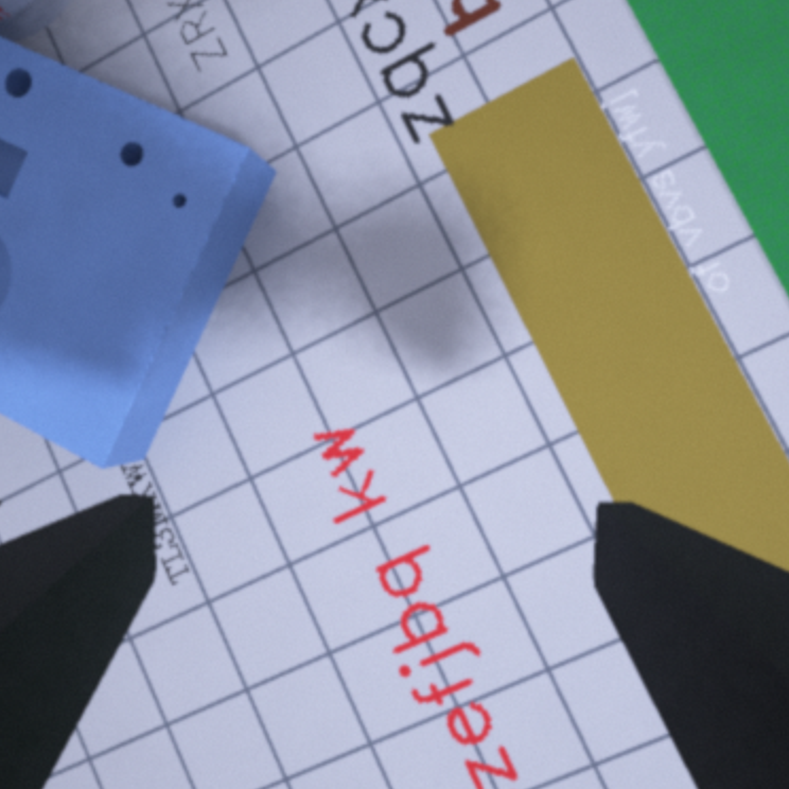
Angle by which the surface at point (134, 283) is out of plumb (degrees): 90 degrees
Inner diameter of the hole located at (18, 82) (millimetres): 9 mm
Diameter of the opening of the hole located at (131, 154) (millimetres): 8 mm
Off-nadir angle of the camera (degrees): 8 degrees
